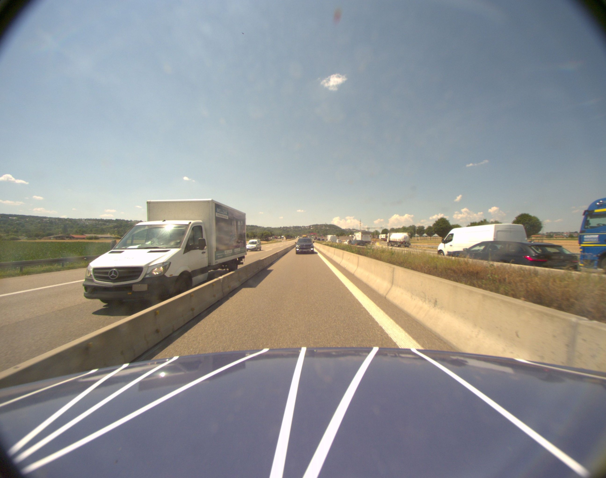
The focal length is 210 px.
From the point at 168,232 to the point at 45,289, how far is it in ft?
22.3

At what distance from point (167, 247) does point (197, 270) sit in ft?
5.75

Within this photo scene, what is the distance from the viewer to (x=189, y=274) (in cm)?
592

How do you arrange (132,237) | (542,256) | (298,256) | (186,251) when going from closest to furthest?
(186,251) → (132,237) → (542,256) → (298,256)

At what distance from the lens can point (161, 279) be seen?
4968 millimetres

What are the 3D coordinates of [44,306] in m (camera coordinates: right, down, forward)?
(-7.30, 1.83, 5.98)

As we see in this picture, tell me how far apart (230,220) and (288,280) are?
348cm

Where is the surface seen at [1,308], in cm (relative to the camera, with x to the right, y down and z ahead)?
(-830, 184, 584)

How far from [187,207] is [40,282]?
29.4 feet

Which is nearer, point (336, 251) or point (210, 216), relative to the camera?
point (210, 216)

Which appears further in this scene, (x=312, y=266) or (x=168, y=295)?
(x=312, y=266)

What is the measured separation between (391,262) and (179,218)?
7.64m

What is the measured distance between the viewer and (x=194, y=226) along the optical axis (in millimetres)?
6631

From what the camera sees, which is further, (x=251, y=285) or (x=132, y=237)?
(x=251, y=285)

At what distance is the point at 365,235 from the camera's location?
53018 millimetres

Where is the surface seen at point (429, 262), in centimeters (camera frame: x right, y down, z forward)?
(378, 63, 644)

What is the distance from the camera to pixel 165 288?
5.03 metres

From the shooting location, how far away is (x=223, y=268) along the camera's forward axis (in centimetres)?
959

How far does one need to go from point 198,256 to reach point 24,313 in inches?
165

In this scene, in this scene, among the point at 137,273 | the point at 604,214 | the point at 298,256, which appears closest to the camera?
the point at 137,273

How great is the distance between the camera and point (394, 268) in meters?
6.77

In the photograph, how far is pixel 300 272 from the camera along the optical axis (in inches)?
425

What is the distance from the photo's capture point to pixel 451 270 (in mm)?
5272
